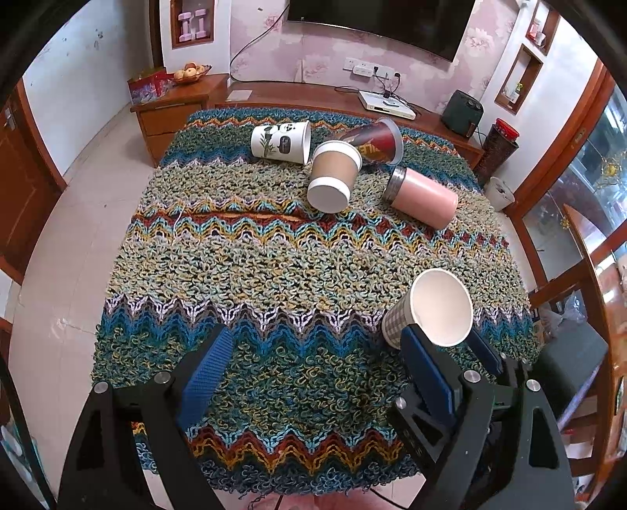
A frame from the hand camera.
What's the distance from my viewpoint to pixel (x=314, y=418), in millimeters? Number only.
203
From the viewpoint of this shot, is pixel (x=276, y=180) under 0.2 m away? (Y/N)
N
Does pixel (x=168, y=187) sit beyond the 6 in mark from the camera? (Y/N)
Y
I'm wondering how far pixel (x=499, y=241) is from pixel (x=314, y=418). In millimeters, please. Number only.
433
